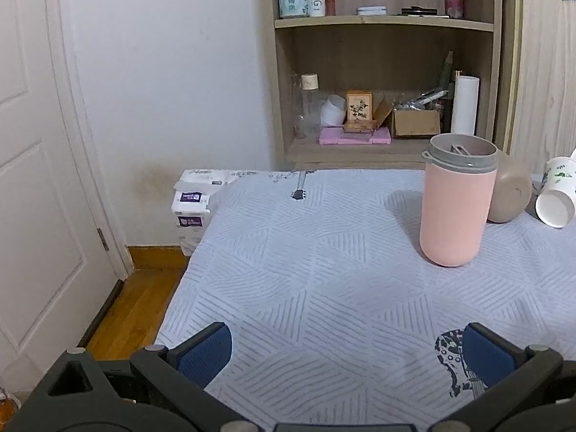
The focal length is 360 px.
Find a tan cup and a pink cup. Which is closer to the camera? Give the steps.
Tan cup: at (510, 197), depth ≈ 36.8 cm
Pink cup: at (455, 204), depth ≈ 28.8 cm
Depths: 28.8 < 36.8
Answer: pink cup
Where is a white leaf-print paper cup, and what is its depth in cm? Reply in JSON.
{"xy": [562, 192], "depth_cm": 35.8}
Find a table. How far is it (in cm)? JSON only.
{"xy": [319, 282], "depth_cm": 31.6}
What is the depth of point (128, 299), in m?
1.311
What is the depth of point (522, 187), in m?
0.363
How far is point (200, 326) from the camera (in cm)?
27.3
